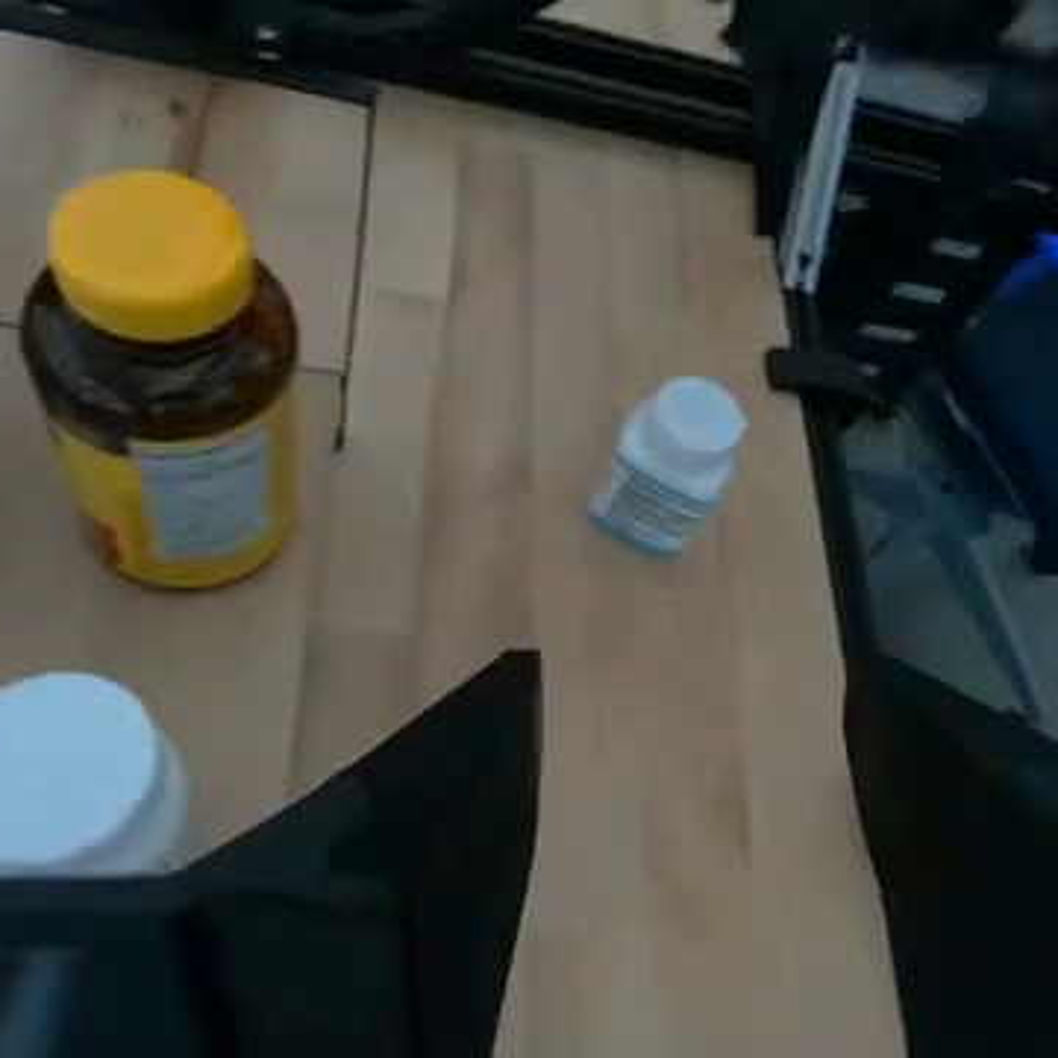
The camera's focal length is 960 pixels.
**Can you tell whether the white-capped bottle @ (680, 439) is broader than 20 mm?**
yep

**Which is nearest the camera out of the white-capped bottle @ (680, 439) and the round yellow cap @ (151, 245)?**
the round yellow cap

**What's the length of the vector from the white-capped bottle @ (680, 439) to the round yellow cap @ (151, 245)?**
20.4 cm

